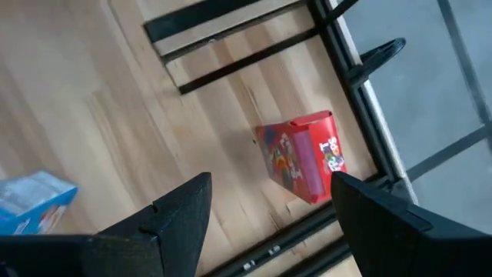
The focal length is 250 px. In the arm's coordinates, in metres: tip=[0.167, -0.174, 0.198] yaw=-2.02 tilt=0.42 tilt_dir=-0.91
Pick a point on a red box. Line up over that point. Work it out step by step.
Red box: pixel (300, 141)
Where the gripper would land: (226, 156)
Gap right in the picture ≈ 0.051 m
Gap up in the picture ≈ 0.018 m
Picture right, in the arm's axes = (cos(yaw), sin(yaw)) = (cos(-2.02), sin(-2.02)) = (-0.434, -0.901)
Picture up, in the arm's axes = (-sin(yaw), cos(yaw)) = (0.901, -0.434)
Move = gap right · picture right + gap up · picture up = 0.051 · (-0.434, -0.901) + 0.018 · (0.901, -0.434) = (-0.006, -0.054) m
Goal = tip + move = (0.167, -0.174) + (-0.006, -0.054) = (0.161, -0.228) m
Length of the move = √((-0.006)² + (-0.054)²) = 0.054 m
Already lined up (within 0.02 m)? 0.054 ≥ 0.02, so no
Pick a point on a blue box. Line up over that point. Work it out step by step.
Blue box: pixel (36, 195)
Where the gripper would land: (226, 156)
Gap right in the picture ≈ -0.176 m
Gap up in the picture ≈ -0.031 m
Picture right, in the arm's axes = (cos(yaw), sin(yaw)) = (cos(-2.02), sin(-2.02)) = (-0.434, -0.901)
Picture up, in the arm's axes = (-sin(yaw), cos(yaw)) = (0.901, -0.434)
Move = gap right · picture right + gap up · picture up = -0.176 · (-0.434, -0.901) + (-0.031) · (0.901, -0.434) = (0.048, 0.172) m
Goal = tip + move = (0.167, -0.174) + (0.048, 0.172) = (0.215, -0.002) m
Length of the move = √(0.048² + 0.172²) = 0.179 m
Already lined up (within 0.02 m)? 0.179 ≥ 0.02, so no
